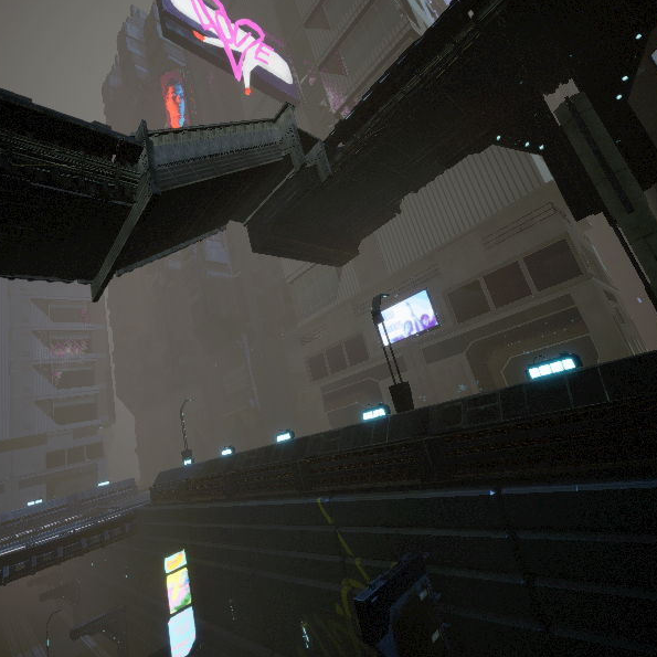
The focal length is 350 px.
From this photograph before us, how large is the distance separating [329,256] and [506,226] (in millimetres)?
12211

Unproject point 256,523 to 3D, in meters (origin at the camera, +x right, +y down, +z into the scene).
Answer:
(-3.22, 8.73, 15.87)

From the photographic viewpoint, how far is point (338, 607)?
39.8 ft

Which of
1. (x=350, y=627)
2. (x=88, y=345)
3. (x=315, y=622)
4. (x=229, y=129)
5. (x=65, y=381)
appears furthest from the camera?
(x=88, y=345)

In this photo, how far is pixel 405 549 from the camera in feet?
33.8

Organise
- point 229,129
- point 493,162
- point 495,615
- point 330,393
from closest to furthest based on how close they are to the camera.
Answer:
point 495,615 → point 229,129 → point 493,162 → point 330,393

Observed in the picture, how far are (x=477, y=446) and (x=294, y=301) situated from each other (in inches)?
1329

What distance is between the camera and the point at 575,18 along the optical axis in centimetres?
985

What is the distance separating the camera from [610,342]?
1907cm

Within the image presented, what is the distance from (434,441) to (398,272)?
1912 centimetres

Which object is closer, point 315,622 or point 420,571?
point 420,571

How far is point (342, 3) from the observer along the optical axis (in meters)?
33.1

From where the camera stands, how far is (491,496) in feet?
28.4

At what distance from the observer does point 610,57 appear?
9.89 m

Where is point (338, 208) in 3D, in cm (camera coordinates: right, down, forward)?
(43, -535, 1563)

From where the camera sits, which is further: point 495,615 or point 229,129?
point 229,129

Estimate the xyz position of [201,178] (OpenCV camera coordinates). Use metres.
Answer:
(-3.45, -4.07, 9.43)

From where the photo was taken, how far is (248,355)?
42.7 meters

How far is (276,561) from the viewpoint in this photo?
47.6 ft

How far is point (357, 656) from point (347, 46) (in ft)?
140

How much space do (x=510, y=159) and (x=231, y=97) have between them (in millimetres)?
47826

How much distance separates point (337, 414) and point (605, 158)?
27298mm

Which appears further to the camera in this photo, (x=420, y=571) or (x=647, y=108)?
(x=647, y=108)
